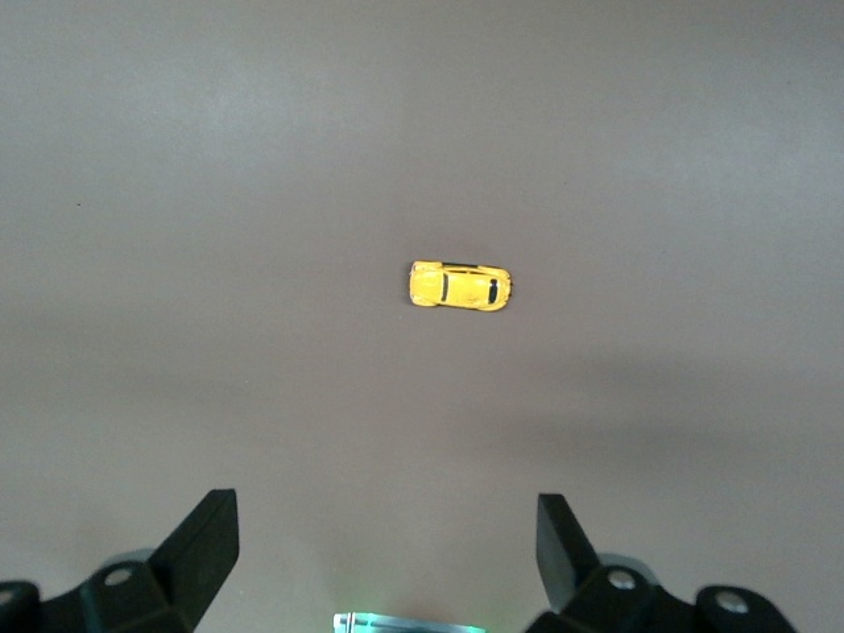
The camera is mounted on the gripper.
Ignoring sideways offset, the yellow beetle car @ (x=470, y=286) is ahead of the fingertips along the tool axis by 363 mm.
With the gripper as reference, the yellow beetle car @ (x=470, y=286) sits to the right.
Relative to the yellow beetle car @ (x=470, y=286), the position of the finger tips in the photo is lower.
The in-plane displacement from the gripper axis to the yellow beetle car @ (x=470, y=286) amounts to 60 mm to the right and 50 mm up.
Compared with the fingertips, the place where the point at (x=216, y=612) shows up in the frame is lower.
